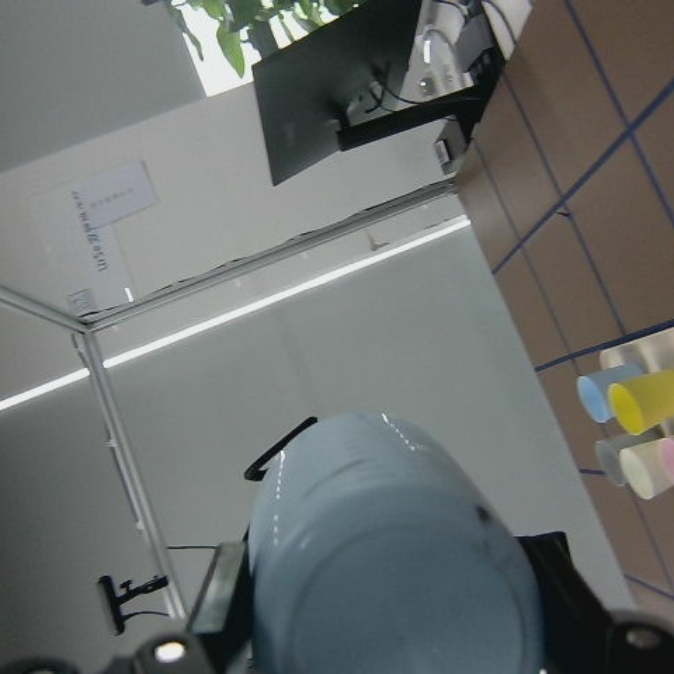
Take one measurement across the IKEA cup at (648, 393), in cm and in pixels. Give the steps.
Actual span ≈ 6.4 cm
Edges: (640, 376), (662, 420)
Span in the image = √((662 − 640)² + (420 − 376)²) = 49 px
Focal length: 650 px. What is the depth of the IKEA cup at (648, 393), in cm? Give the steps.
Distance from the camera = focal length × actual span / span in the image = 650 × 6.4 / 49 = 84.9 cm
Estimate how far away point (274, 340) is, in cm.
267.2
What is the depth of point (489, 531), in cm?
13.7
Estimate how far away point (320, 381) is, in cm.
264.7
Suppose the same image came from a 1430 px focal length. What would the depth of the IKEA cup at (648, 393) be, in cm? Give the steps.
Distance from the camera = focal length × actual span / span in the image = 1430 × 6.4 / 49 = 186.8 cm
